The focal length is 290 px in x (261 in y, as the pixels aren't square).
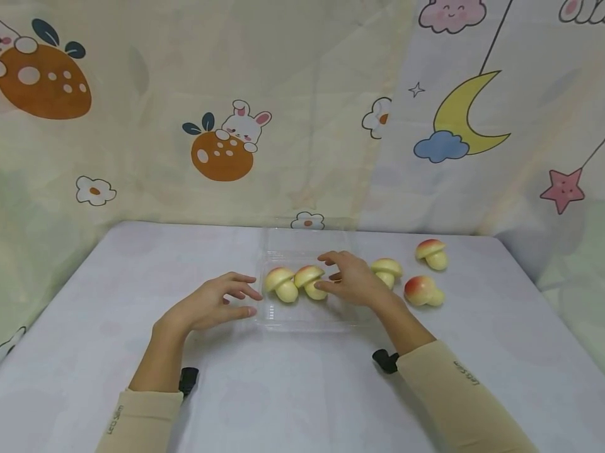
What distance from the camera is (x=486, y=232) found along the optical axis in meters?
0.787

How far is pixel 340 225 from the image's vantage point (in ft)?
2.592

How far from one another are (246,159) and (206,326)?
1.233 ft

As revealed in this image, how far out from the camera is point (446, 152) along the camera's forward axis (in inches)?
24.83

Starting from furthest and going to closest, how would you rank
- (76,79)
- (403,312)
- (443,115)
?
(443,115) > (76,79) > (403,312)

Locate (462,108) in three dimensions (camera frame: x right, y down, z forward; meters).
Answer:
(0.299, -0.248, 0.569)

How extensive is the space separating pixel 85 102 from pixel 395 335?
676 millimetres

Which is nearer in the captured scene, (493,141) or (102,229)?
(493,141)

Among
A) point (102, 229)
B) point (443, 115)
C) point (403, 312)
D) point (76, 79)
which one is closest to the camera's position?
point (403, 312)

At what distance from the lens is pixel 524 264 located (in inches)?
27.72

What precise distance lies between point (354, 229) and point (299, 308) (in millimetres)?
311

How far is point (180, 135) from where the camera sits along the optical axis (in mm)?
582

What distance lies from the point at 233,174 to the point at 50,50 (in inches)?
14.47

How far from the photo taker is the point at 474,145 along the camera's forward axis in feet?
2.031

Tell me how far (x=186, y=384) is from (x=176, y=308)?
0.414ft

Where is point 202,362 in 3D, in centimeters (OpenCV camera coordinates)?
(-16.7, 25.3, 48.4)

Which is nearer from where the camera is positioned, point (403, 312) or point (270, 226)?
point (403, 312)

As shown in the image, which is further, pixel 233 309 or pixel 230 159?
pixel 230 159

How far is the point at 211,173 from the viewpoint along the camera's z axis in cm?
64.4

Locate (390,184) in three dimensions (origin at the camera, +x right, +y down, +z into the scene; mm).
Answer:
(204, -109, 698)

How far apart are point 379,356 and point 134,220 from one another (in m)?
0.681

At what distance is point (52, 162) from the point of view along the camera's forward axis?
0.533 meters

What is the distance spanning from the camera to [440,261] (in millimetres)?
670
